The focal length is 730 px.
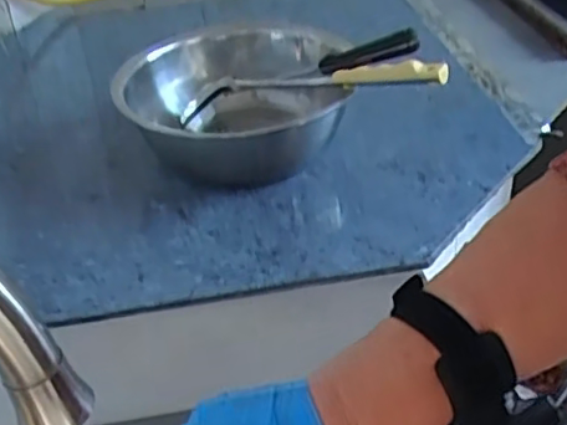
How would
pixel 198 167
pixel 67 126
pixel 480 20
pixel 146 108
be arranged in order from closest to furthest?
pixel 198 167, pixel 146 108, pixel 67 126, pixel 480 20

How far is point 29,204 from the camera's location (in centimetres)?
83.4

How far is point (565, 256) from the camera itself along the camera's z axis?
373mm

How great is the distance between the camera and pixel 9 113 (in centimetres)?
101.5

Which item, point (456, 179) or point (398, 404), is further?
point (456, 179)

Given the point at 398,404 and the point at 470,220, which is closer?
the point at 398,404

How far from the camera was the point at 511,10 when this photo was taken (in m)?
1.23

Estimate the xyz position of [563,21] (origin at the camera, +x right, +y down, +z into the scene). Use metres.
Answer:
(0.427, -0.291, 1.115)

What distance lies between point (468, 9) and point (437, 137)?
461mm

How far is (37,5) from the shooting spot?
1269 millimetres

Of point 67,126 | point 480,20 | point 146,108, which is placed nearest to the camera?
point 146,108

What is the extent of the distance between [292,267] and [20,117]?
512 millimetres

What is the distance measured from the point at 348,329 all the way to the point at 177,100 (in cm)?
42.7

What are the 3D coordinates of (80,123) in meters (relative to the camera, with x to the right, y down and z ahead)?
(-0.283, -0.124, 1.006)

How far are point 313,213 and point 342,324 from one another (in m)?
0.15

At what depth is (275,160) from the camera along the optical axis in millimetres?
801

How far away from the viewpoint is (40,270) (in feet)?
2.42

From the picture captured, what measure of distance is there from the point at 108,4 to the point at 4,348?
4.040 ft

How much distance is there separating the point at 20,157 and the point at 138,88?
18.5 cm

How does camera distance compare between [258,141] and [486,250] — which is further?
[258,141]

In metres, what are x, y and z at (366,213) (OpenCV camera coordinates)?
(0.089, 0.001, 0.790)

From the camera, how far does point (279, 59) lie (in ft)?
3.38

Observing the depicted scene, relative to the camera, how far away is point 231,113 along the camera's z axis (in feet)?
3.09
